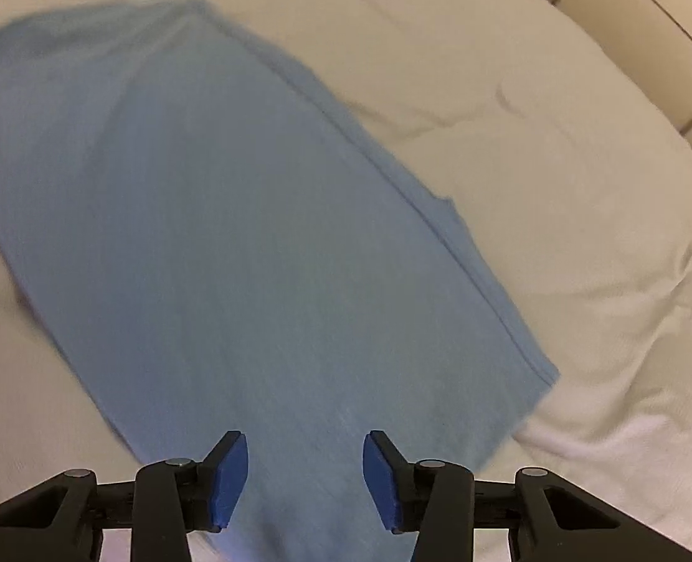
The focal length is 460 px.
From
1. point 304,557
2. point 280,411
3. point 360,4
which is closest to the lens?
point 304,557

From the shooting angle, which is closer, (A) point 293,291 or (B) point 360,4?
(A) point 293,291

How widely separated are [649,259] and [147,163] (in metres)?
0.555

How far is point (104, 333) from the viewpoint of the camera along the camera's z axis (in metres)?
0.206

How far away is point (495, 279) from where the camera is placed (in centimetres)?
35.3

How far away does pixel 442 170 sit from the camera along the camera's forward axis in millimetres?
398

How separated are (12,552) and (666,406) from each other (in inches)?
18.28

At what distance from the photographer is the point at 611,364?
1.186ft

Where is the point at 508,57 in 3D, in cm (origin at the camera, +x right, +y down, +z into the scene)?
(25.3, -34.6, 61.0)

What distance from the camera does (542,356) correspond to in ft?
1.087

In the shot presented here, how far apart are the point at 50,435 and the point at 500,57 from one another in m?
0.694

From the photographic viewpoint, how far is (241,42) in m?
0.388

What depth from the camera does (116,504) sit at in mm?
73

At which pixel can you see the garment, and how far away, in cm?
(213, 227), 27.4 cm

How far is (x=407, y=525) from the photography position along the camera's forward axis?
3.39 inches

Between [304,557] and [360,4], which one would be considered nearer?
[304,557]

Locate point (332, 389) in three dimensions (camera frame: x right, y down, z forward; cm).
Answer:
(-0.7, 6.0, 24.9)

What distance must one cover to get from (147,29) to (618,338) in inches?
20.80
